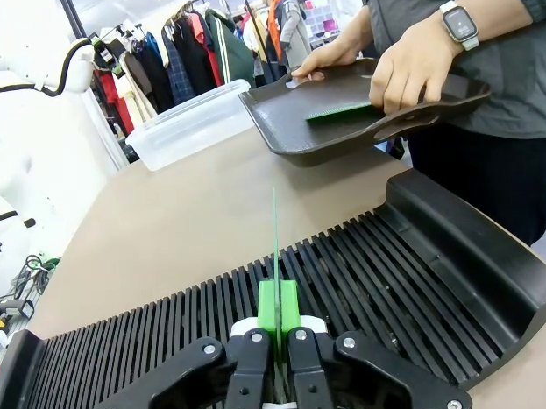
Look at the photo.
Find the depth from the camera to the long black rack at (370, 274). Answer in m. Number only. 0.226
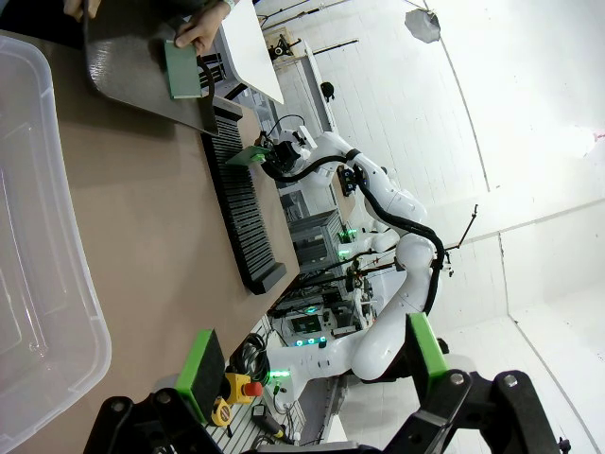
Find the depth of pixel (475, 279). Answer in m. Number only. 4.146
